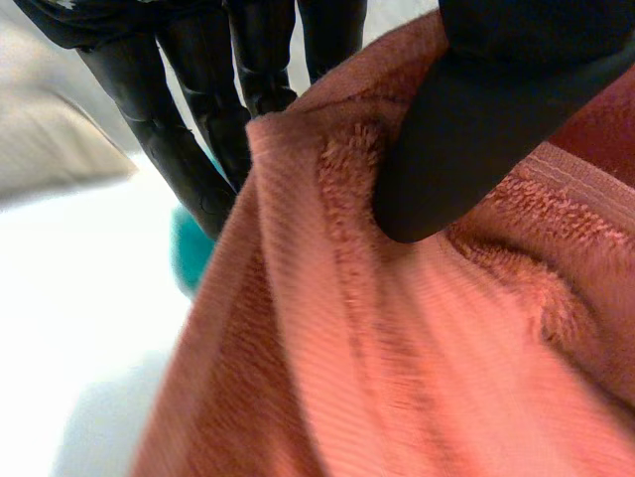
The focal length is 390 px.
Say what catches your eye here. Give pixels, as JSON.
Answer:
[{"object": "orange towel", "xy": [397, 349]}]

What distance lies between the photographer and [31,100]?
0.355 metres

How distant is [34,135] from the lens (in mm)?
360

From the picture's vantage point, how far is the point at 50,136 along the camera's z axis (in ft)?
1.218

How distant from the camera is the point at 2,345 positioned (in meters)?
0.249

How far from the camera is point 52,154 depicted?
38.0cm

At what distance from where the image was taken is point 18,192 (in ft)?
1.225
